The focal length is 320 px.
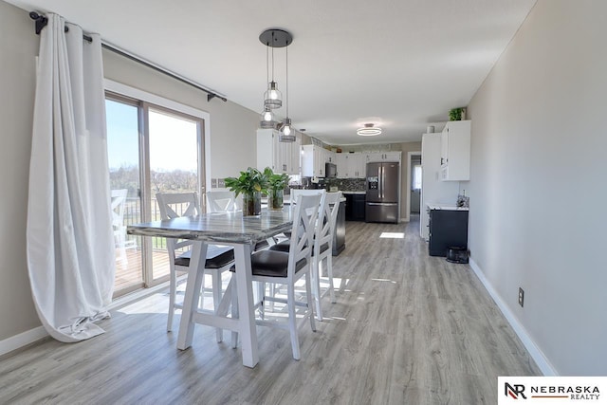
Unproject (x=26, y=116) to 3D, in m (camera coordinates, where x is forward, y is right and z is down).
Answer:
(2.22, -1.95, -0.61)

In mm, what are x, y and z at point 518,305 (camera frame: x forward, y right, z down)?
(2371, 1612, 776)

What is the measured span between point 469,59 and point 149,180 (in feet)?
11.3

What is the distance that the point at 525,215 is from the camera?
7.47 ft

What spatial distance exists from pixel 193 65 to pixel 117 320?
247 cm

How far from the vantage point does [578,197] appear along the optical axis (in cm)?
155

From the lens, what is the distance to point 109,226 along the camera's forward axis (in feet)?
8.71

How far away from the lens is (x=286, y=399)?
63.8 inches

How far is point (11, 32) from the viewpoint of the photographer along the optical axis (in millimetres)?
2133

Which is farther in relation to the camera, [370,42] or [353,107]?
[353,107]

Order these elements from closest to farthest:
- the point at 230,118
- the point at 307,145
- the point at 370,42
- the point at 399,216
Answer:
the point at 370,42 < the point at 230,118 < the point at 307,145 < the point at 399,216

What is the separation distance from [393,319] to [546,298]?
1.06 metres

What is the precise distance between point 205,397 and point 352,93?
146 inches

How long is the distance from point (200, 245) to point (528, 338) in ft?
7.36

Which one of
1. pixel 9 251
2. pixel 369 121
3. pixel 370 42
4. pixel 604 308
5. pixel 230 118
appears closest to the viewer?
pixel 604 308

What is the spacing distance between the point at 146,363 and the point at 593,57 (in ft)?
9.44

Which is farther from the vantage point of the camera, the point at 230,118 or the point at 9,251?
the point at 230,118

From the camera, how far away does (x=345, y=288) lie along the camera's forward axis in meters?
3.31

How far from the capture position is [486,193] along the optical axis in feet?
11.5

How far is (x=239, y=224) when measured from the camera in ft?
6.59

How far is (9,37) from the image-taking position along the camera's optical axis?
2117 millimetres

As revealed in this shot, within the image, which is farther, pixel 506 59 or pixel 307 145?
pixel 307 145

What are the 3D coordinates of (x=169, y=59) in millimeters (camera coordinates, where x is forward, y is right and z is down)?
(3039, -1291, -1378)
